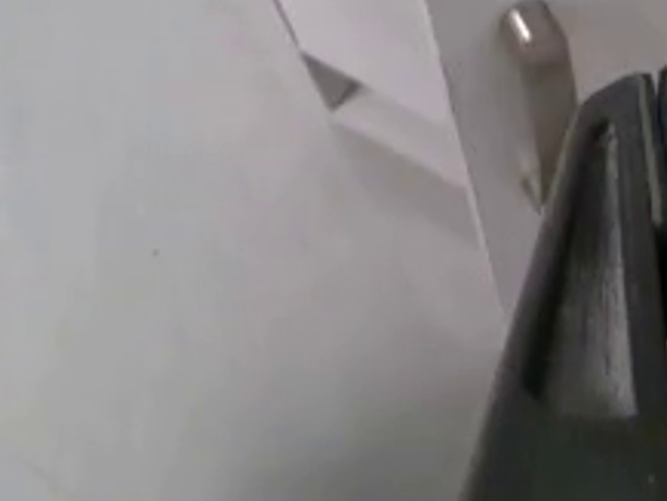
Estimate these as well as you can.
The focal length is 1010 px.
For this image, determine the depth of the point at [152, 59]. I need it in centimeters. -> 122.6 centimeters
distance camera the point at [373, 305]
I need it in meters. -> 1.061 meters
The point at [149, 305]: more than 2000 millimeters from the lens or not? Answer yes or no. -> No
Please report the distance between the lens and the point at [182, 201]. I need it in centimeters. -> 115.9 centimeters
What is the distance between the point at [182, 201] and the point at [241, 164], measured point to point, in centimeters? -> 7.3 centimeters
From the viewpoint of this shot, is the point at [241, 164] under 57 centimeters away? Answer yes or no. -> No
